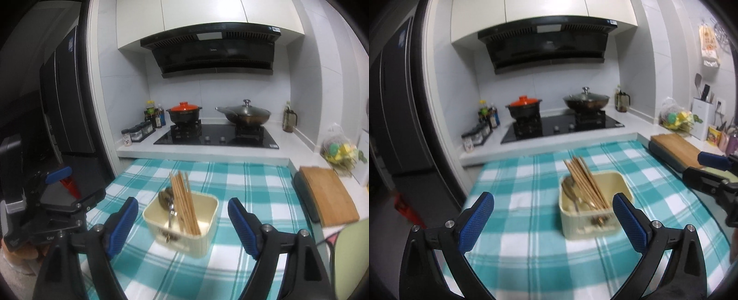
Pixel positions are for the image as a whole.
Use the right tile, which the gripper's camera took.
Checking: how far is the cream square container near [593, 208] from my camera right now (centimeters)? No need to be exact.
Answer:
33 centimeters
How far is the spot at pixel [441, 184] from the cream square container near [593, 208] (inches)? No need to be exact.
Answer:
35 inches
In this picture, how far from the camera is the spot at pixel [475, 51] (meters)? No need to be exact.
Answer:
0.86 meters
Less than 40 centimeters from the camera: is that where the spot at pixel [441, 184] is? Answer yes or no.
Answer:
no
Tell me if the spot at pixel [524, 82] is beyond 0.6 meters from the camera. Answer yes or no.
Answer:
yes
